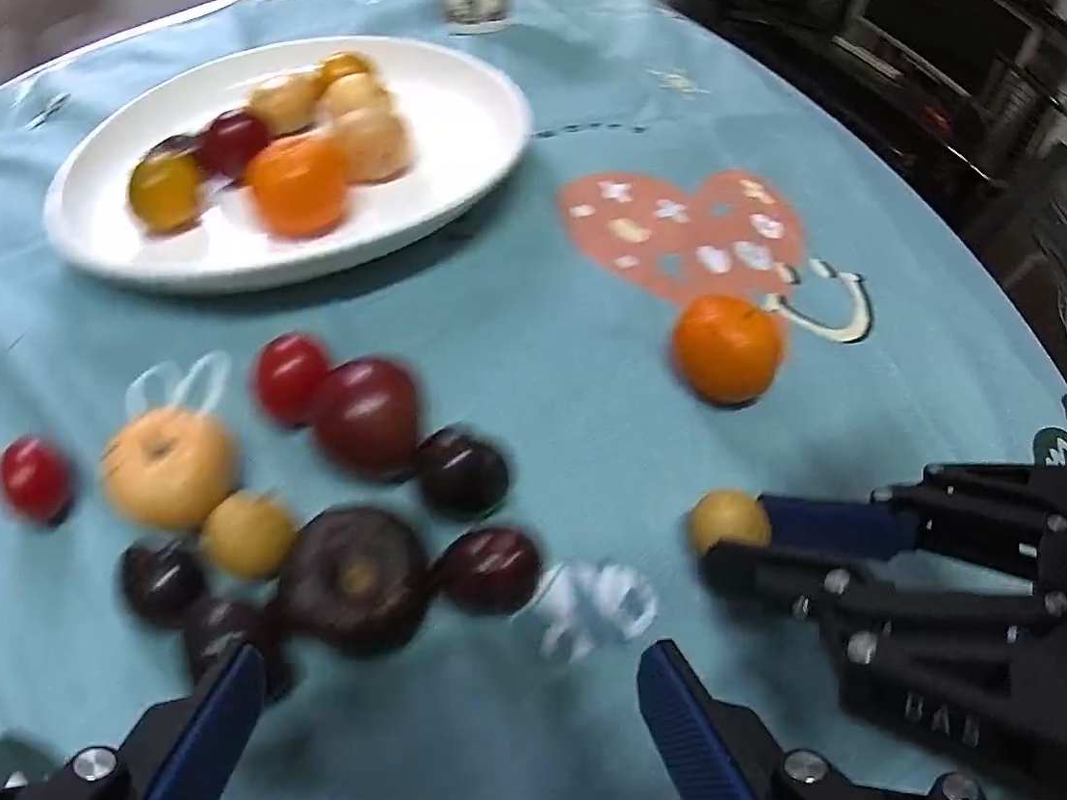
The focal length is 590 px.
Query: If a robot misplaced the orange located at (x=729, y=345) onto the red tomato located at (x=291, y=366)'s location, which direction in the image fixes it, left or right?
Result: right
Query: If the gripper is at the image centre, which way, left or right, must it move in the image to reach the big wrinkled dark fruit located at (x=354, y=588)?
Result: left
Query: If a push sent the orange located at (x=729, y=345) sliding away from the big wrinkled dark fruit located at (x=354, y=588), which direction would it head from the camera's viewpoint, right or left?
Result: right
